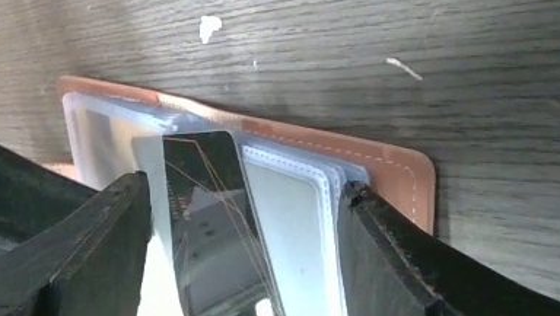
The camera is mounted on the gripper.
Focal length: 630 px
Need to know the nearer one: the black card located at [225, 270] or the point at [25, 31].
the black card located at [225, 270]
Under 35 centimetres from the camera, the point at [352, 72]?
yep
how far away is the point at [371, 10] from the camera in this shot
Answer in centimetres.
14.4 centimetres
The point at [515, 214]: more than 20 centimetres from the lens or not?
nope
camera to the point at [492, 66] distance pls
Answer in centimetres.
13.0 centimetres
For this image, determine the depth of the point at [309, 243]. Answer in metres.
0.167 metres
